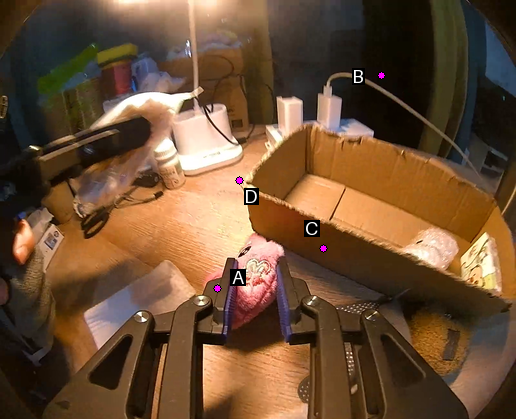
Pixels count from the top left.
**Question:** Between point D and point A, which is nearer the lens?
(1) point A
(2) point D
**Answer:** (1) point A

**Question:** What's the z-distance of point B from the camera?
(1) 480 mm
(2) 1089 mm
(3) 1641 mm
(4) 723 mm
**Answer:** (1) 480 mm

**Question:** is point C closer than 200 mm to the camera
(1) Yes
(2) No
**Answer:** (1) Yes

